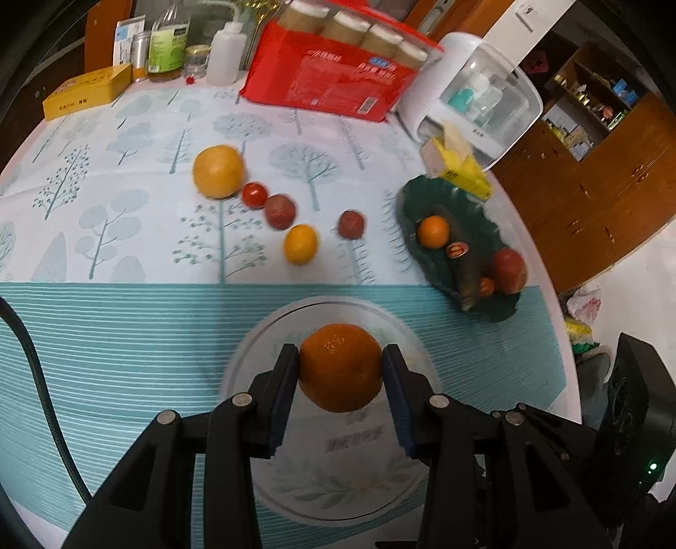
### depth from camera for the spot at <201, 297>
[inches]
7.3in.

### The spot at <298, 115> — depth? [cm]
35.7cm.

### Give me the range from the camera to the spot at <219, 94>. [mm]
316mm.

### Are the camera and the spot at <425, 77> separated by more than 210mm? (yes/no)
Yes.

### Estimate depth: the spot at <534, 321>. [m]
0.375m.

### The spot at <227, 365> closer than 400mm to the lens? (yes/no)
Yes.

